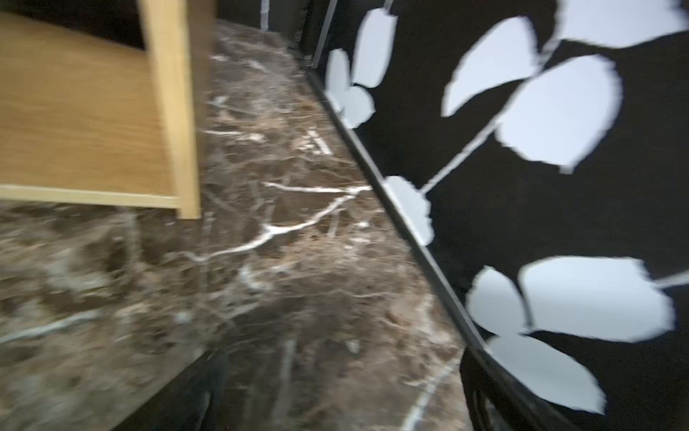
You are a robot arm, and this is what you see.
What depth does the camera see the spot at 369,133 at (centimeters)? 37.7 centimeters, roughly.
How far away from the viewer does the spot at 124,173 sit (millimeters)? About 149 millimeters from the camera.
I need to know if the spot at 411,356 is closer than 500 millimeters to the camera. yes
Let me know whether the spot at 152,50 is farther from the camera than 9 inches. no
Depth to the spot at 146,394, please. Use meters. It's about 0.120 meters away.
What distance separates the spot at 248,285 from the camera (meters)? The camera is 0.166 meters from the spot at 248,285.
